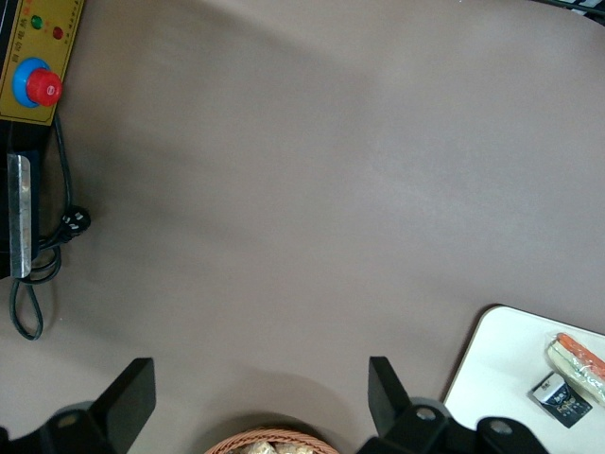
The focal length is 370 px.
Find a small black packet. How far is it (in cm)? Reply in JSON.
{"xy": [558, 397], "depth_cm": 52.6}
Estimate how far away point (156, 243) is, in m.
0.537
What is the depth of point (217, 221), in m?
0.528
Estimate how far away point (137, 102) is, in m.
0.505
